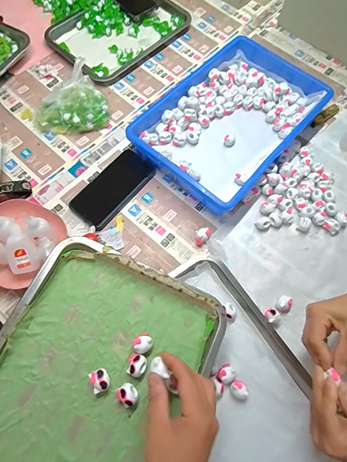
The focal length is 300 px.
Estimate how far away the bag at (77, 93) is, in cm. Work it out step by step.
Endpoints: (78, 58), (77, 134)
True size ≈ 15.5 cm
Size in the image = √((78 − 77)² + (134 − 58)²) = 76 px
Distance from the camera = focal length × true size / size in the image = 300 × 15.5 / 76 = 61.2 cm
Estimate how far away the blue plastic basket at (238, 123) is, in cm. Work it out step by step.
Endpoints: (285, 60), (175, 183)
True size ≈ 33.3 cm
Size in the image = √((285 − 175)² + (183 − 60)²) = 165 px
Distance from the camera = focal length × true size / size in the image = 300 × 33.3 / 165 = 60.5 cm
